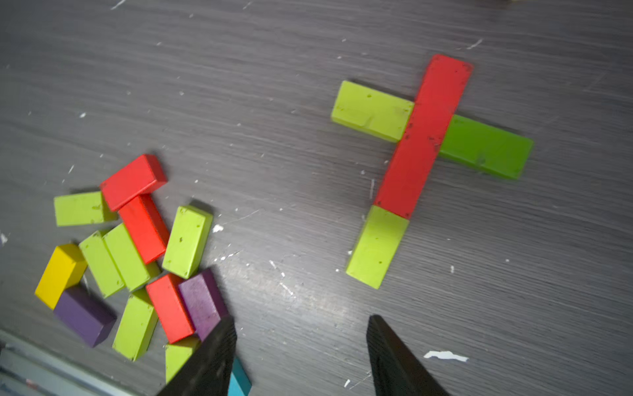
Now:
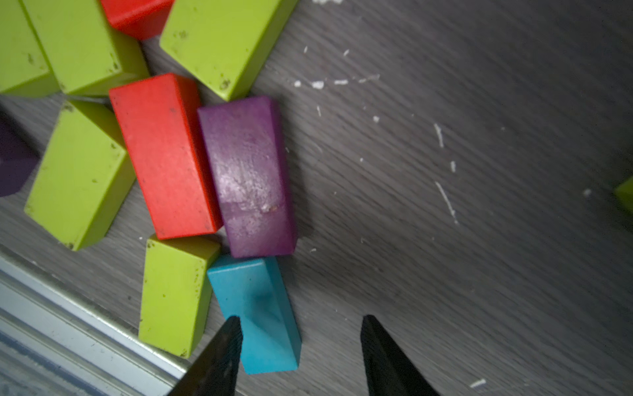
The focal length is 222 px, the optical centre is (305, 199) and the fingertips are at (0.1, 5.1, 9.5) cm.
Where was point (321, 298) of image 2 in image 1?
[253, 354]
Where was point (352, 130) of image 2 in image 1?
[240, 271]
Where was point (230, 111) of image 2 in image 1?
[191, 280]
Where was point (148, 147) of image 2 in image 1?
[162, 303]
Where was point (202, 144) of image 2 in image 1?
[182, 296]
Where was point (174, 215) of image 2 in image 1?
[175, 329]
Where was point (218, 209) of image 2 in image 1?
[192, 322]
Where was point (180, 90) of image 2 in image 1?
[171, 279]
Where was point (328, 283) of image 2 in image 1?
[253, 344]
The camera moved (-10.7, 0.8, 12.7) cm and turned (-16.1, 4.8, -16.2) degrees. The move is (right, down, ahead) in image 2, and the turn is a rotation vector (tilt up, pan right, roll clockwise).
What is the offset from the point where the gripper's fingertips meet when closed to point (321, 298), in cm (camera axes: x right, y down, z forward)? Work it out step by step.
In image 1: (253, 354)
Lens distortion: small
With the camera's turn undone = (253, 354) rotated by (16.1, -4.8, 16.2) degrees = (212, 258)
Shift in x = 212 - 321 = -109 px
Pixels from centre = 212 - 305 = -93 px
Depth = (focal length · move right - pixels from centre · move ahead) / shift = (222 · (-10.7) - (-93) · 12.7) / (-109) = (-2375.4 - (-1181.1)) / (-109) = -1194.3 / (-109) = 11.0 cm
Right of the camera ≈ 0.8 cm
Down from the camera ≈ 4.6 cm
Offset = (right, down, depth) - fingertips = (0.8, 4.6, 11.0) - (0.1, 5.1, 9.5) = (0.7, -0.5, 1.5) cm
Would closing now pinch that exact spot? no
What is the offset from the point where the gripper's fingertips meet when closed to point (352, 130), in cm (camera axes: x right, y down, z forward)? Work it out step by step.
In image 1: (240, 271)
Lens distortion: small
With the camera's turn undone = (240, 271) rotated by (16.1, -4.8, 16.2) degrees = (213, 185)
Shift in x = 213 - 352 = -139 px
Pixels from centre = 213 - 305 = -92 px
Depth = (focal length · move right - pixels from centre · move ahead) / shift = (222 · (-10.7) - (-92) · 12.7) / (-139) = (-2375.4 - (-1168.4)) / (-139) = -1207 / (-139) = 8.7 cm
Right of the camera = (x - centre x) · depth / focal length = (352 - 305) · 8.7 / 222 = 1.8 cm
Down from the camera = (y - centre y) · depth / focal length = (130 - 199) · 8.7 / 222 = -2.7 cm
Offset = (right, down, depth) - fingertips = (1.8, -2.7, 8.7) - (0.1, 5.1, 9.5) = (1.7, -7.8, -0.8) cm
Would closing now pinch that exact spot? no
